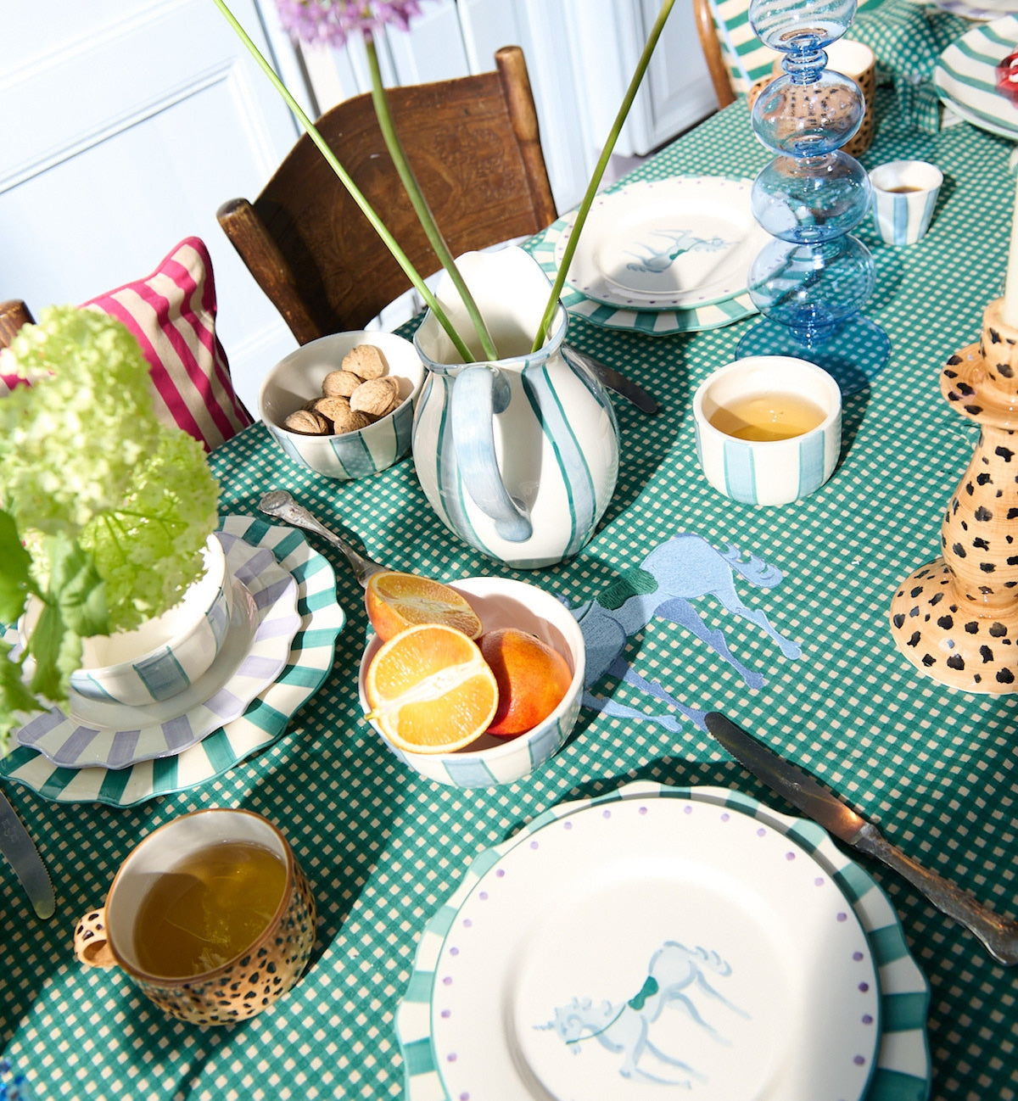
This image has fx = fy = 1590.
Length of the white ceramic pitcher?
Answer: roughly 19.1 centimeters
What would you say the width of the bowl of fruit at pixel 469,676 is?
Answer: roughly 13.0 centimeters
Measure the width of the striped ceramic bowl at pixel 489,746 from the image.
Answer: roughly 12.4 centimeters
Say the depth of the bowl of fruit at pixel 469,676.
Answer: roughly 87.3 centimeters
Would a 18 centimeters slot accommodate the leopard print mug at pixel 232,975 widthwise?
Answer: yes
